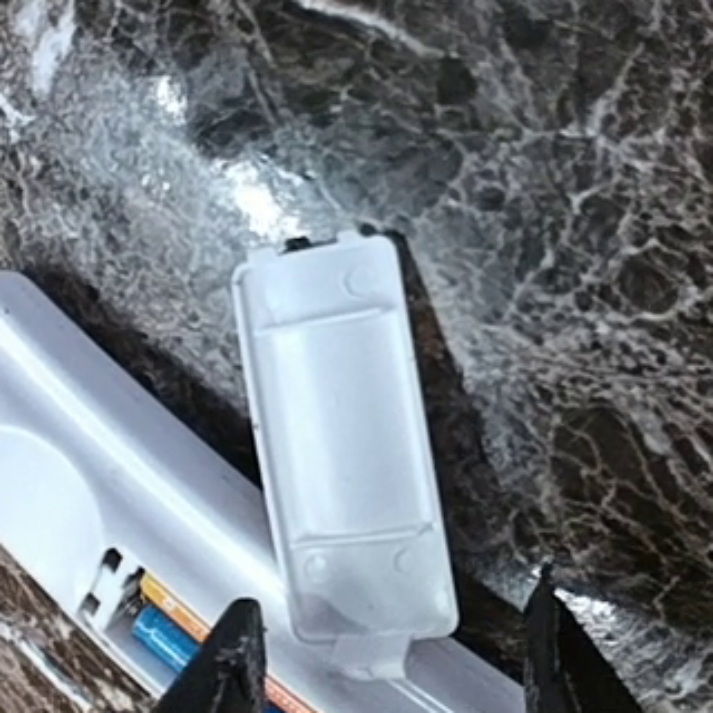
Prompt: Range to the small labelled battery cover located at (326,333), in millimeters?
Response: 102 millimetres.

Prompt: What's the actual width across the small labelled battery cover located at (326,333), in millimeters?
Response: 23 millimetres.

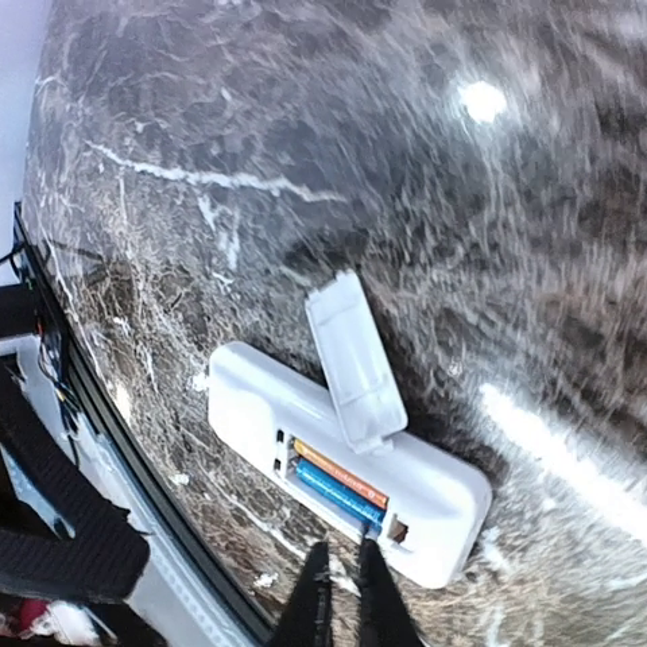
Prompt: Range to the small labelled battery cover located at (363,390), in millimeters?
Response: 149 millimetres.

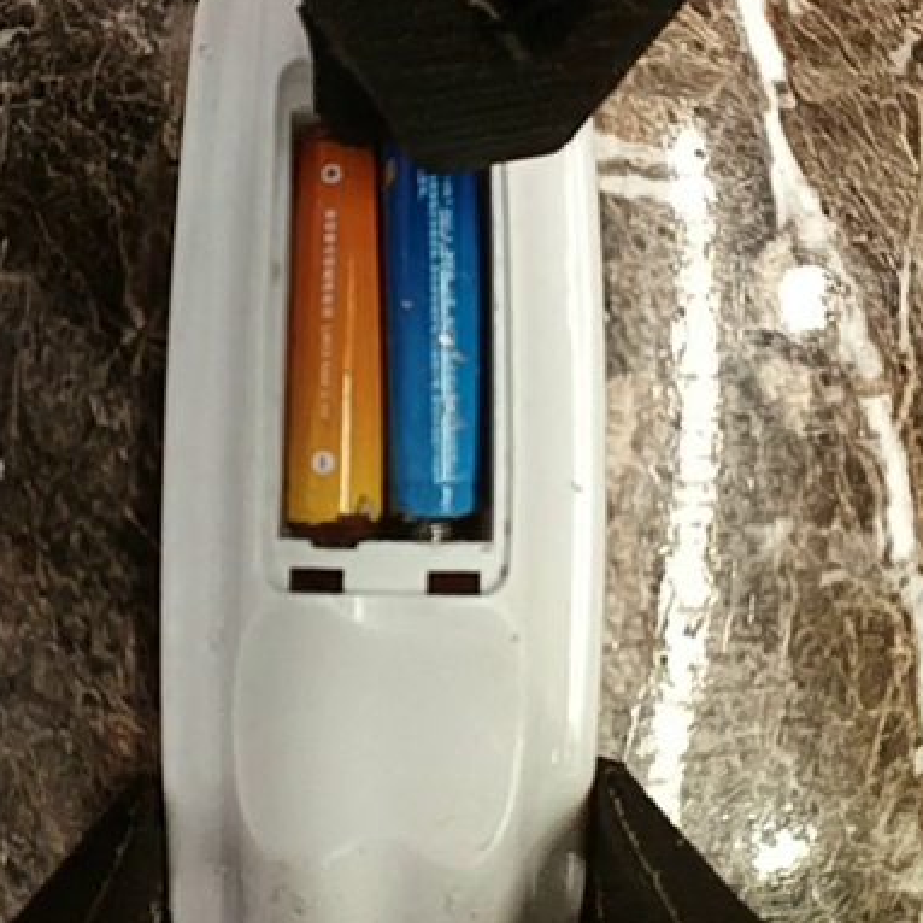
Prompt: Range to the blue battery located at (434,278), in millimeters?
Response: 84 millimetres.

